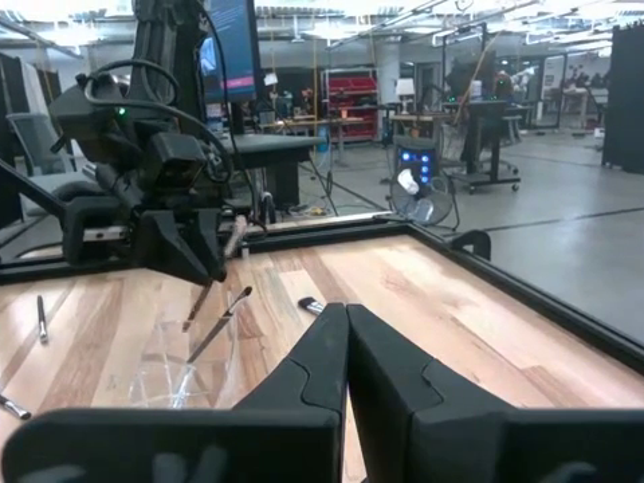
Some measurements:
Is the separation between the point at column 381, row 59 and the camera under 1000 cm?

Yep

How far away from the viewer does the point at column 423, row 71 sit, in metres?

From the lens, the point at column 423, row 71 is about 4.615 m away.

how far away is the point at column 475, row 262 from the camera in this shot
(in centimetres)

The point at column 475, row 262 sits 62.8 cm from the camera.

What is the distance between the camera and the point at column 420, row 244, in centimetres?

Measured from the camera, the point at column 420, row 244 is 75.0 cm away.

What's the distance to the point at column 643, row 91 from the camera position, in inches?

From the viewpoint of this photo, the point at column 643, row 91 is 176.6 in away.

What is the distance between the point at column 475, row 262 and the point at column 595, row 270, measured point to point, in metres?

A string stretched from the point at column 475, row 262 to the point at column 595, row 270 would measure 2.623 m.

